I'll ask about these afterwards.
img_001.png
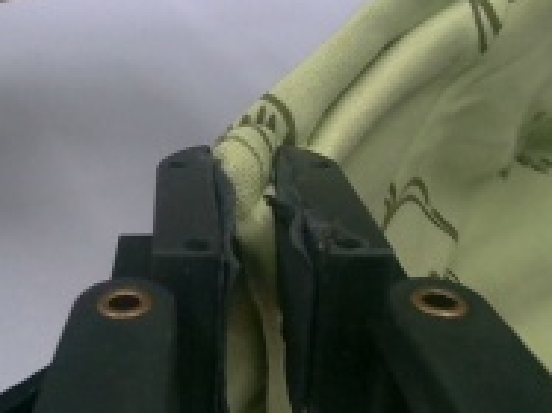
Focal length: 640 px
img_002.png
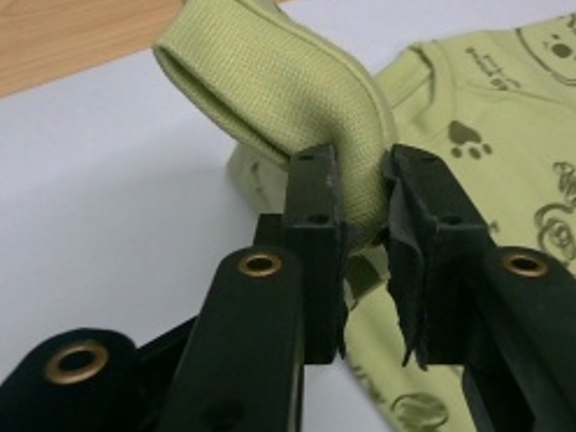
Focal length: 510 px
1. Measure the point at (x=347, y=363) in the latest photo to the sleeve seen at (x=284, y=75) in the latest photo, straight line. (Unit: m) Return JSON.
{"result_m": 0.155}
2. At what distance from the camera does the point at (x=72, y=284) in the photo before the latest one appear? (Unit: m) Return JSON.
{"result_m": 0.224}
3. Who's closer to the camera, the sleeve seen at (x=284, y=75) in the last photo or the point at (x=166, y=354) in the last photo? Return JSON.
{"result": "point at (x=166, y=354) in the last photo"}
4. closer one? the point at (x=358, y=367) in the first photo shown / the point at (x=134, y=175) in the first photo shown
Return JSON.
{"result": "point at (x=358, y=367) in the first photo shown"}
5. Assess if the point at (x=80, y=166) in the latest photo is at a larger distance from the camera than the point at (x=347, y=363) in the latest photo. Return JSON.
{"result": true}
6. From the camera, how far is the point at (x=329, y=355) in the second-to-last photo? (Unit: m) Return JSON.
{"result_m": 0.081}
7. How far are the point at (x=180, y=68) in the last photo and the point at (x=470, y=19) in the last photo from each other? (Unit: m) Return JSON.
{"result_m": 0.299}
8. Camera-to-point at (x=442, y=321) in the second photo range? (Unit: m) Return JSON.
{"result_m": 0.086}
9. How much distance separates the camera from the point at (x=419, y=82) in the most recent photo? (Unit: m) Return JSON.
{"result_m": 0.301}
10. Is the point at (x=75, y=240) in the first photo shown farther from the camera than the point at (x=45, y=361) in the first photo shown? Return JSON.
{"result": true}
